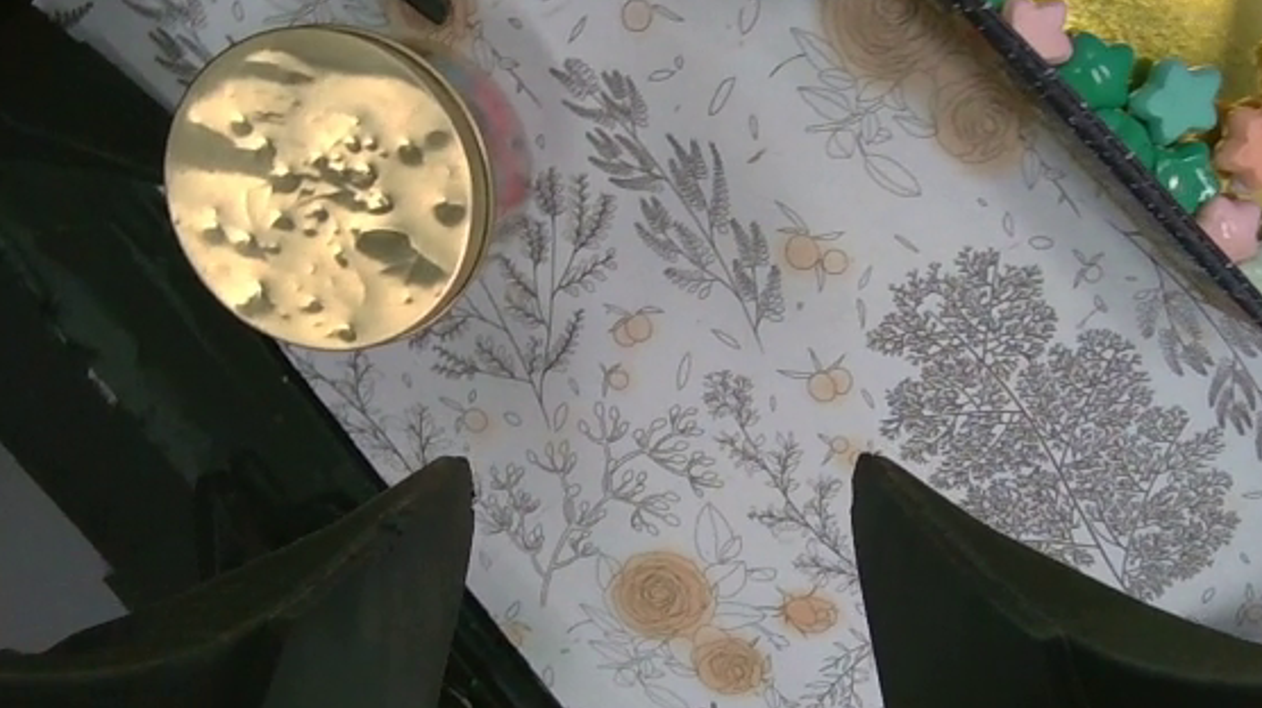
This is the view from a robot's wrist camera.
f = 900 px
Input: If I'm looking through this camera, how far away is the gold lid seen at column 330, row 191?
Options: 8.8 in | 4.1 in
Output: 8.8 in
Input: I'm wondering whether the gold lid seen at column 330, row 191 is less wide than 5.6 in.
Options: No | Yes
Output: Yes
